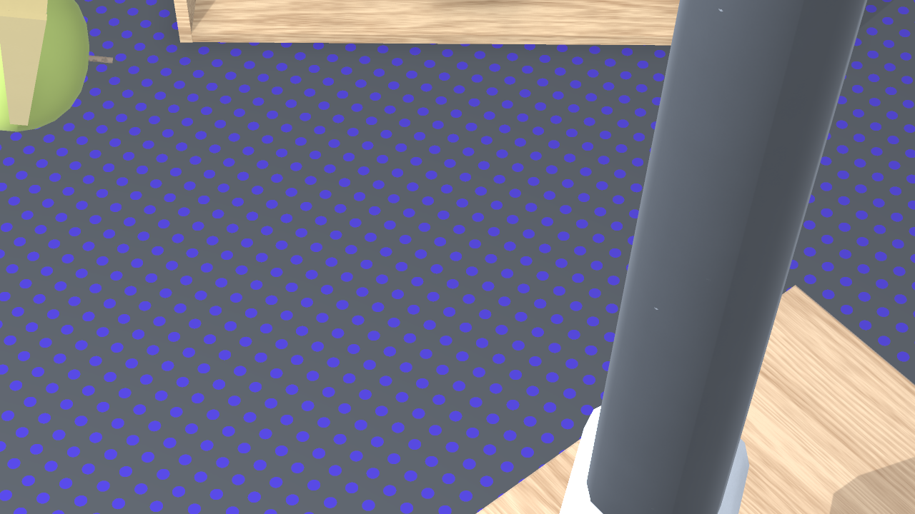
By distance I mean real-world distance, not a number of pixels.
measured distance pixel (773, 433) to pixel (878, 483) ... 0.07 meters
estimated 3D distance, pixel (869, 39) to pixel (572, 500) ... 1.33 meters
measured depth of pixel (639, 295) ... 0.90 meters
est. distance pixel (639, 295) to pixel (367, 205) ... 1.26 meters
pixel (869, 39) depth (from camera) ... 2.28 meters
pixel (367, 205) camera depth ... 2.14 meters
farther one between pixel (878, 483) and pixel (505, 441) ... pixel (505, 441)
